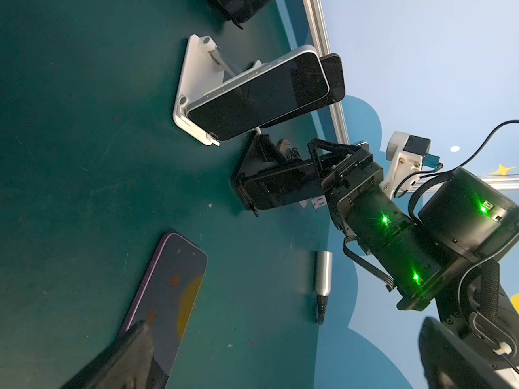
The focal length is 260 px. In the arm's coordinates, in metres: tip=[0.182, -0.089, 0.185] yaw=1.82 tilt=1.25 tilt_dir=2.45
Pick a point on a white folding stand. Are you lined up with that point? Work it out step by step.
White folding stand: at (205, 67)
Going straight down, the gripper lands at: (10, 286)
Offset right in the picture ~ 0.147 m
Offset up in the picture ~ 0.199 m
Picture right, in the arm's axes = (cos(yaw), sin(yaw)) = (cos(1.82), sin(1.82)) = (-0.247, 0.969)
Picture up, in the arm's axes = (-sin(yaw), cos(yaw)) = (-0.969, -0.247)
Move = offset right * picture right + offset up * picture up = 0.147 * (-0.247, 0.969) + 0.199 * (-0.969, -0.247) = (-0.229, 0.093) m
New position = tip + move = (0.182, -0.089) + (-0.229, 0.093) = (-0.047, 0.004) m
Length of the move = sqrt((-0.229)**2 + 0.093**2) = 0.247 m
Lined up (within 0.02 m)? 0.247 >= 0.02, so no
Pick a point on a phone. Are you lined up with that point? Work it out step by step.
Phone: at (279, 87)
Going straight down, the gripper lands at: (10, 286)
Offset right in the picture ~ 0.143 m
Offset up in the picture ~ 0.158 m
Picture right, in the arm's axes = (cos(yaw), sin(yaw)) = (cos(1.82), sin(1.82)) = (-0.247, 0.969)
Picture up, in the arm's axes = (-sin(yaw), cos(yaw)) = (-0.969, -0.247)
Move = offset right * picture right + offset up * picture up = 0.143 * (-0.247, 0.969) + 0.158 * (-0.969, -0.247) = (-0.188, 0.100) m
New position = tip + move = (0.182, -0.089) + (-0.188, 0.100) = (-0.006, 0.011) m
Length of the move = sqrt((-0.188)**2 + 0.100**2) = 0.213 m
Lined up (within 0.02 m)? 0.213 >= 0.02, so no
